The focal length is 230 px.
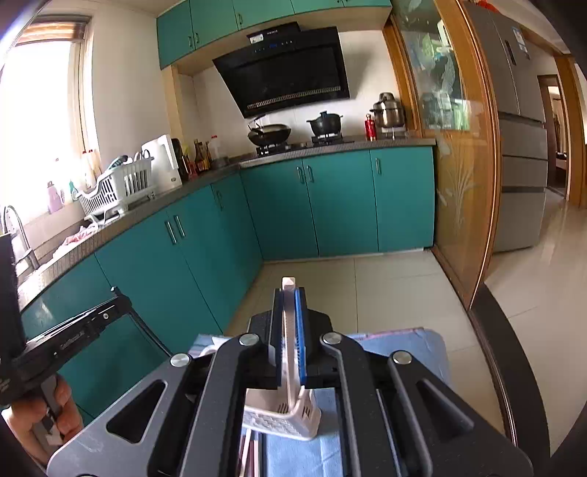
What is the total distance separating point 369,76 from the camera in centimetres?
138.4

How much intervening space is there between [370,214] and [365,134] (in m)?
0.71

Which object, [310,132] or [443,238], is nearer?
[443,238]

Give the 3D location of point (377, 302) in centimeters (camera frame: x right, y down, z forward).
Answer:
(47.0, 34.4, 112.5)

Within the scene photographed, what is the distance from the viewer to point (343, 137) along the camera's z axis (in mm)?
1600

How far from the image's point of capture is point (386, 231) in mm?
1407

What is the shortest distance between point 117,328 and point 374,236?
1468 mm

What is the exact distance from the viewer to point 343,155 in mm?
1248

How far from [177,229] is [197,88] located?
1.60 m

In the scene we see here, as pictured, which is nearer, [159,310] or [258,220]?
[159,310]

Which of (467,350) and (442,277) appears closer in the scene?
(467,350)

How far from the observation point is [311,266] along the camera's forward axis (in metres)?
1.55

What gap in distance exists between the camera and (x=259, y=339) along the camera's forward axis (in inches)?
3.16

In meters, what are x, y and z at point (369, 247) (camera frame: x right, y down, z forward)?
(0.539, 0.064, 1.486)

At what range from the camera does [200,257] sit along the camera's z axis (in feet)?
3.20

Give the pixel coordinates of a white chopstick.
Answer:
[290, 330]

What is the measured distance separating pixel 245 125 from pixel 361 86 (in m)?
1.02

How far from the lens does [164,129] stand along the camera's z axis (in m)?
1.35
